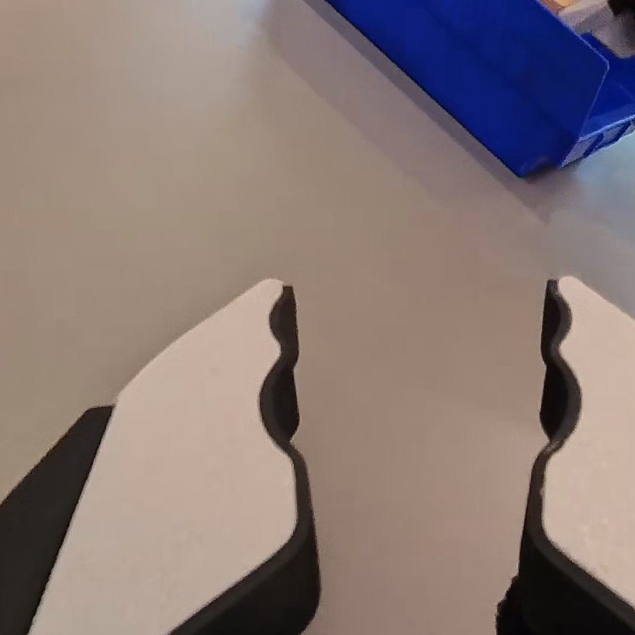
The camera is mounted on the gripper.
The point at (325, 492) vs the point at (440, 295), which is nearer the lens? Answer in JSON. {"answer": "point at (325, 492)"}
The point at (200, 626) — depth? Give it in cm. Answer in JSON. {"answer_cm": 6.5}
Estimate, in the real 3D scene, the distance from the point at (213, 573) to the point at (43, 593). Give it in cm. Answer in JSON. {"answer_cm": 1.7}
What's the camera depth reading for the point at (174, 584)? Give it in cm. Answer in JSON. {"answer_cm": 7.0}
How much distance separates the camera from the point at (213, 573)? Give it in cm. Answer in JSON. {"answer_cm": 7.0}
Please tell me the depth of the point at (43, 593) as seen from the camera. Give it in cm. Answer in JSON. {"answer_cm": 7.1}
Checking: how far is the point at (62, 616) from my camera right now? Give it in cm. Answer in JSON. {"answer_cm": 6.9}
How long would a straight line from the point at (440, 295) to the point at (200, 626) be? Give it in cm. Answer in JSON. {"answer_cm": 26.8}
